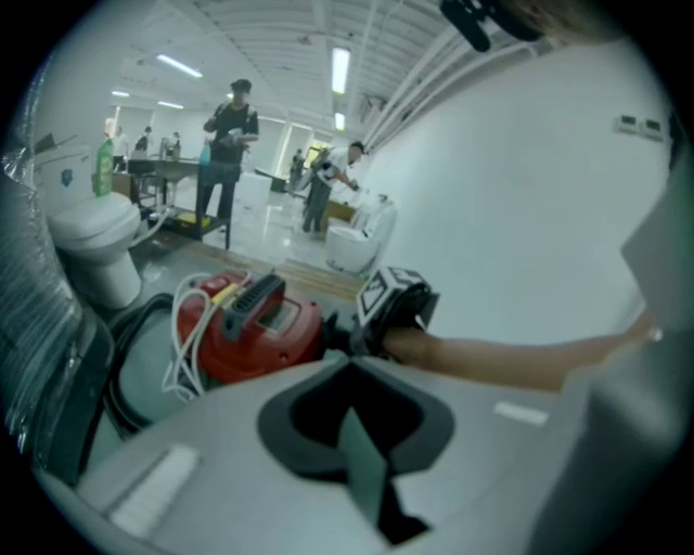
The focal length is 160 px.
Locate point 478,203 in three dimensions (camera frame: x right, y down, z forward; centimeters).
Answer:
(73.8, -42.1, 72.8)

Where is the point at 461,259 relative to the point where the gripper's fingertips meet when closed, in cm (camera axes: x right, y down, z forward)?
(61.6, -15.3, 67.9)

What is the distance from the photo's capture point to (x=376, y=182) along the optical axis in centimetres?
323.0

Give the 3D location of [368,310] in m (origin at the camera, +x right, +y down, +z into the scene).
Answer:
(0.026, 0.041, 0.202)

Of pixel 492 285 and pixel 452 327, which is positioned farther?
pixel 452 327

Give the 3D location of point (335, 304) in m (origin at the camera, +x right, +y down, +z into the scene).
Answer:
(-0.073, 0.161, 0.988)

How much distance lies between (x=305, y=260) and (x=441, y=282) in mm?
1496

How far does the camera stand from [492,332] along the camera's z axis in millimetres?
514

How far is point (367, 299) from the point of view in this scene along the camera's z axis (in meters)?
0.214

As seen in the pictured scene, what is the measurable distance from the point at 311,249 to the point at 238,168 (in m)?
1.343

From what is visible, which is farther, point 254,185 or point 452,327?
point 254,185

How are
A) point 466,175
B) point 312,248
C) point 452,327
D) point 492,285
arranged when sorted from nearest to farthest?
point 492,285
point 452,327
point 466,175
point 312,248

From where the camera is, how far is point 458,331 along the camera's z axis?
0.683m

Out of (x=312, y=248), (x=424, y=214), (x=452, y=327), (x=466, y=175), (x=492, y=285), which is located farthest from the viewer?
(x=312, y=248)

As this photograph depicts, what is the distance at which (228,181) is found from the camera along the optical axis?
40.68 inches

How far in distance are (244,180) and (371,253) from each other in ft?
10.423

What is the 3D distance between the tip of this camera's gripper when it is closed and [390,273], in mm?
118

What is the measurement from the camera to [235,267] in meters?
0.911

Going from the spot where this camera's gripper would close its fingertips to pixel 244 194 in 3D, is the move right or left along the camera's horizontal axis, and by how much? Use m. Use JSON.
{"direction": "left", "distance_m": 2.240}

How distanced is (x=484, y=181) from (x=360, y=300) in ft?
3.530

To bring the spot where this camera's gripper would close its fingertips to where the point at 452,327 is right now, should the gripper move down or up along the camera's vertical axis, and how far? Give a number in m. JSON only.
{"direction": "down", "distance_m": 0.198}

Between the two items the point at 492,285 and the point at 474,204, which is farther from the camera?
the point at 474,204

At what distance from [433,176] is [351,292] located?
1288 millimetres

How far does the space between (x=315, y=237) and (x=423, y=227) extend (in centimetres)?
185.8

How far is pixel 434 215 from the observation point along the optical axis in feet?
3.686

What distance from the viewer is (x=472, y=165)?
31.26 inches

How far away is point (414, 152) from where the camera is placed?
1.732m
